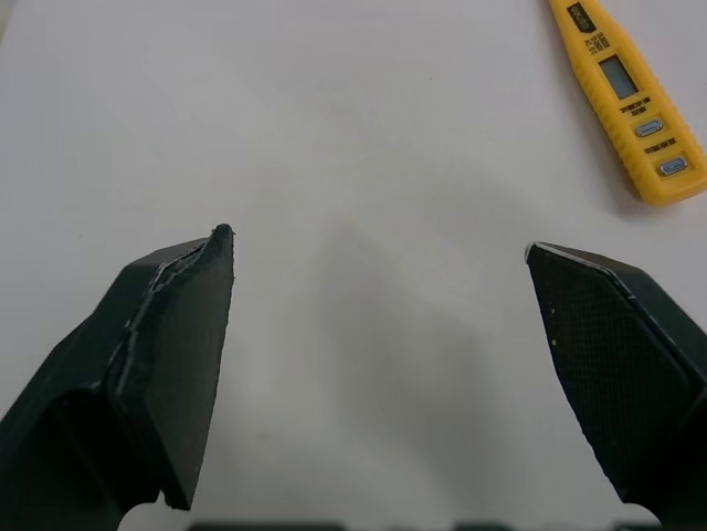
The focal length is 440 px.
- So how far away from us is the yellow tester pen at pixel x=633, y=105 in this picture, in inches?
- 5.4 in from the camera.
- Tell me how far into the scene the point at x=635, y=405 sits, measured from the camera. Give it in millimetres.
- Close to 64 mm.
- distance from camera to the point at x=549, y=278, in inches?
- Roughly 3.5 in from the viewpoint.
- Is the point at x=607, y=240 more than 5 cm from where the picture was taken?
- Yep.
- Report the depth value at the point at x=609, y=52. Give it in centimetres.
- 14.6 cm or so.
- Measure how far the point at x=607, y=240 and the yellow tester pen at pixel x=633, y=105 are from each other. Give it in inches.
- Best guess: 1.9 in.
